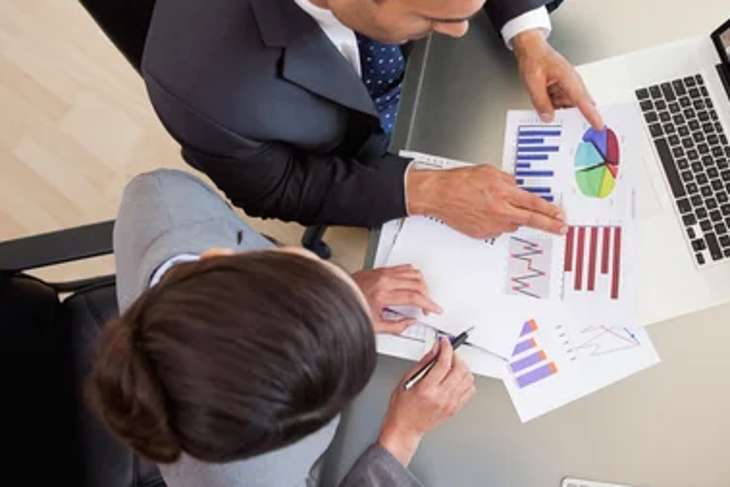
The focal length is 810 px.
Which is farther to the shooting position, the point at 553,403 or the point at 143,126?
the point at 143,126

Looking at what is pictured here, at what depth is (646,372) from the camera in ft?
3.28

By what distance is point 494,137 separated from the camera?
1.13 meters

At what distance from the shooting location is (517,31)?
1.12m

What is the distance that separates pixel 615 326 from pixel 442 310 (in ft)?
0.71

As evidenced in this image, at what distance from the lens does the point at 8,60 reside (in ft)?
7.16

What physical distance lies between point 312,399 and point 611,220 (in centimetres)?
50

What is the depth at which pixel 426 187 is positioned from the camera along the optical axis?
1.08m

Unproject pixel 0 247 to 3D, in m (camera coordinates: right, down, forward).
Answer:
(-0.51, 0.00, 1.17)

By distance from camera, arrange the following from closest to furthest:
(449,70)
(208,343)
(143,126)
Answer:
(208,343) → (449,70) → (143,126)

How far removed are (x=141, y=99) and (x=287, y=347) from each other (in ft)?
5.00

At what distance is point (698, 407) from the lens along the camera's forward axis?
991 millimetres

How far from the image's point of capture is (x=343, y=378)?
78cm

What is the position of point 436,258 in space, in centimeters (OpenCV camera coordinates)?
(10, 2, 108)

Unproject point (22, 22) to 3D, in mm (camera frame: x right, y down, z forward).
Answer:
(-935, -605, 2211)

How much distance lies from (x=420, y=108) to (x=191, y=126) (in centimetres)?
32

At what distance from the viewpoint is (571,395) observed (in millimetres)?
996

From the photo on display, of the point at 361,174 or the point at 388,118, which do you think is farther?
the point at 388,118

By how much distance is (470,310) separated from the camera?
104cm

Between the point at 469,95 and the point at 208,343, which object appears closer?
the point at 208,343

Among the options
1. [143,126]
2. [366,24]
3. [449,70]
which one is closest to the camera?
[366,24]

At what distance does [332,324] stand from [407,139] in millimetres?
448

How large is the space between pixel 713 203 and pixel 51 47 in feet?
5.87
